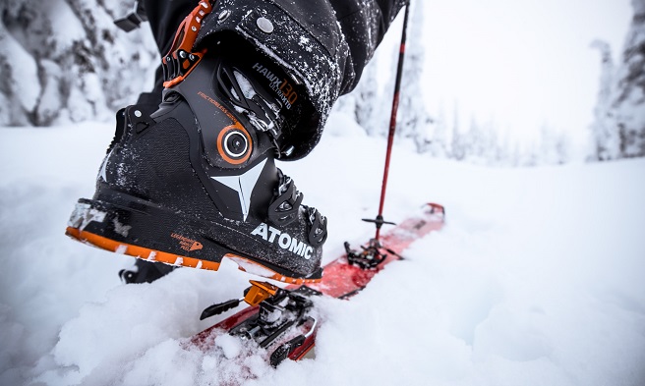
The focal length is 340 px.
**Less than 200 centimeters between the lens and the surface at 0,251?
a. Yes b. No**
a.

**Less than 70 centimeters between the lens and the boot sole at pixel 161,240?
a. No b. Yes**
b.

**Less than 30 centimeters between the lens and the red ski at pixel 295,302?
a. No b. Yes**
a.

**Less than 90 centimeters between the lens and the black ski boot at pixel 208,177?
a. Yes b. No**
a.

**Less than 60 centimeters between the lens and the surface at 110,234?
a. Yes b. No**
a.

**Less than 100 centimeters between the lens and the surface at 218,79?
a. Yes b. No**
a.

